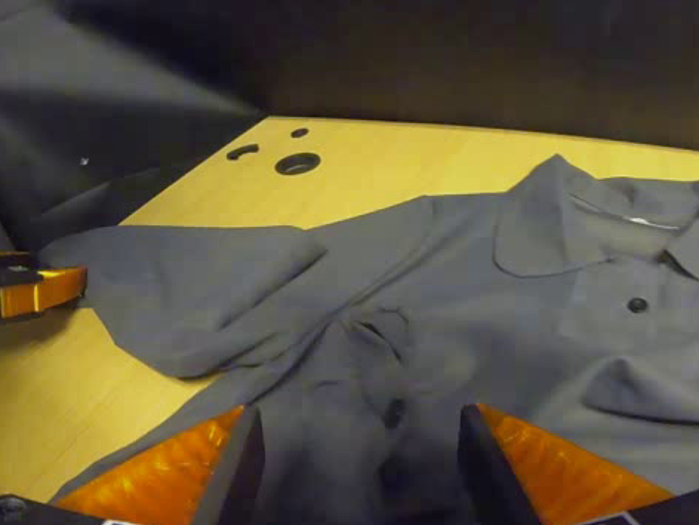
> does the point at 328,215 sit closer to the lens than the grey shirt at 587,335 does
no
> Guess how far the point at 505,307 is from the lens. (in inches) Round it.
13
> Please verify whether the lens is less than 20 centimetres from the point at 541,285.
no
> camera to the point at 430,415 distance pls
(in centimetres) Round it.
25
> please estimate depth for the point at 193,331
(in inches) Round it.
13
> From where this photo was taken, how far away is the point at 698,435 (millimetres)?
189
